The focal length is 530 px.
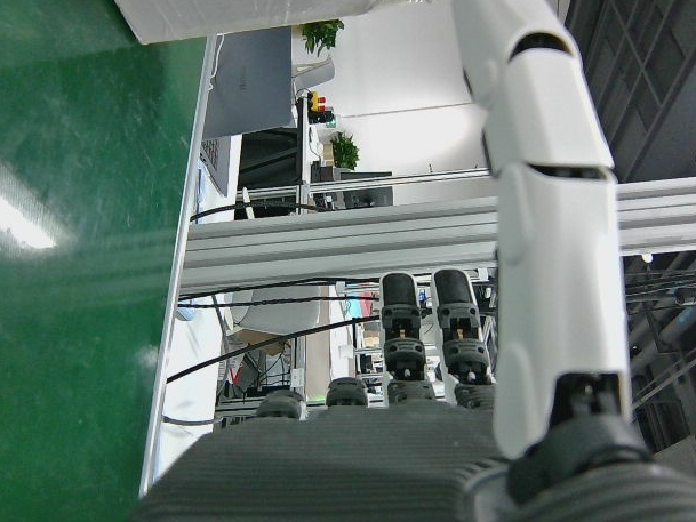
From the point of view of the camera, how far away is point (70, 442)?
0.20 meters

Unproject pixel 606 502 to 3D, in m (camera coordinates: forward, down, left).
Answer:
(0.066, 0.030, -0.032)

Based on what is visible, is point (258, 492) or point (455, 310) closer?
point (258, 492)

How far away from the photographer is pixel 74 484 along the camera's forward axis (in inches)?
7.90

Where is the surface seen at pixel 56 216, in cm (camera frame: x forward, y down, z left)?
(20.0, -1.7, 11.0)

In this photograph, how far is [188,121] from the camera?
36.9cm

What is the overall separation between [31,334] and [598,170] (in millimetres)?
180

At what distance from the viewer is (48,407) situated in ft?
0.61

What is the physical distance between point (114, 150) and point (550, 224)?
22.6 cm

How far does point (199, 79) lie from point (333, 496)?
1.248 feet

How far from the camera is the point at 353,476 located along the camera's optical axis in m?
0.08

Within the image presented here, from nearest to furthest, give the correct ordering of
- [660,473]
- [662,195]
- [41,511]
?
[660,473], [41,511], [662,195]

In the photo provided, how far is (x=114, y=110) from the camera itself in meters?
0.26

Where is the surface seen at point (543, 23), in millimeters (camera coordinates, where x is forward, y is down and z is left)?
(97, -44, -36)

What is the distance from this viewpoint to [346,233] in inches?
19.11

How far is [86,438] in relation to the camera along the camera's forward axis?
211 millimetres

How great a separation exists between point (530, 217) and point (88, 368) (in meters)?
0.20

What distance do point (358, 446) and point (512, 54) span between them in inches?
3.04

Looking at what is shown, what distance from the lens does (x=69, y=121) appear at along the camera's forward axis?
0.21 meters

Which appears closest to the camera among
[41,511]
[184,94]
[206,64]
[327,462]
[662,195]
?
[327,462]

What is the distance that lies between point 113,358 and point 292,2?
195 mm
